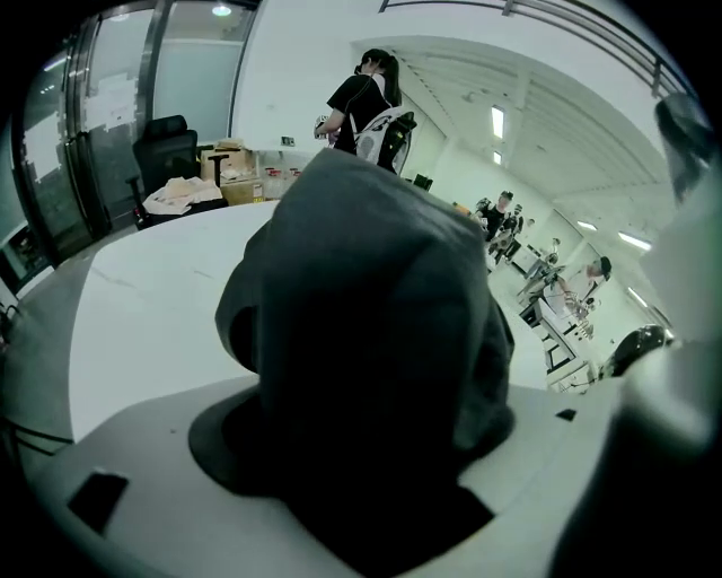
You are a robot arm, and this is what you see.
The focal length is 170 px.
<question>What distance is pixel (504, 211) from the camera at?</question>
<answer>I'd say 1788 millimetres.</answer>
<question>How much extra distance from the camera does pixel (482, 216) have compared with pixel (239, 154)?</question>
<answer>Just about 820 millimetres.</answer>
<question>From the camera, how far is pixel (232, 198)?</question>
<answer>About 1111 millimetres.</answer>
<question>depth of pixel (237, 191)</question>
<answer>I'd say 1104 millimetres.</answer>
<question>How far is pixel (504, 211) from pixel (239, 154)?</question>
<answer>Just about 3175 millimetres.</answer>
